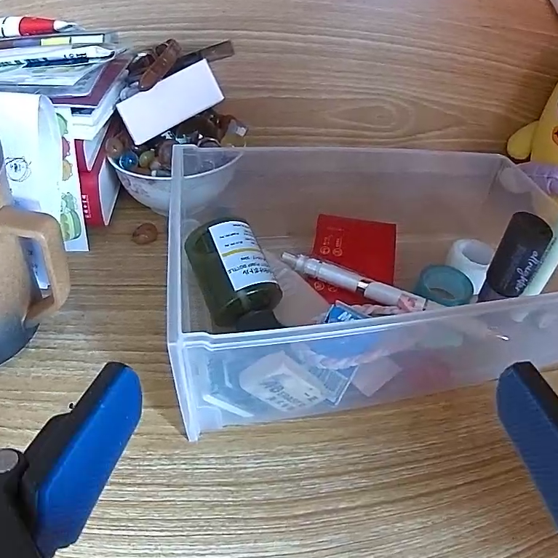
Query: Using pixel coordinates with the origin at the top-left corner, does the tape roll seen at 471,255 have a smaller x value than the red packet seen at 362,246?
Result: no
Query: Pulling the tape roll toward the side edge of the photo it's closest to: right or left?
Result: right
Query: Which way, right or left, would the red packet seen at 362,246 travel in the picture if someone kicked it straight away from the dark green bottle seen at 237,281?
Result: right
